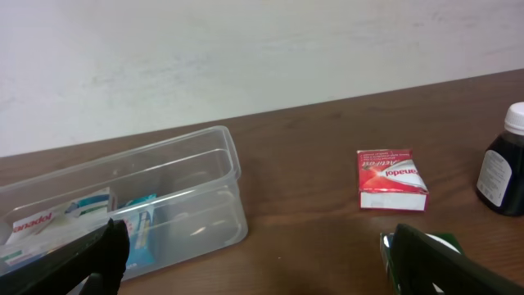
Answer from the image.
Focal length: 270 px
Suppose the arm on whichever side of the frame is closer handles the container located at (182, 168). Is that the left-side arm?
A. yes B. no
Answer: A. yes
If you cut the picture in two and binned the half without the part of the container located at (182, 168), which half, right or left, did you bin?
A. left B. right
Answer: B. right
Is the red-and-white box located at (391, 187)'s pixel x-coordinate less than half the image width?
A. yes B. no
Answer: B. no
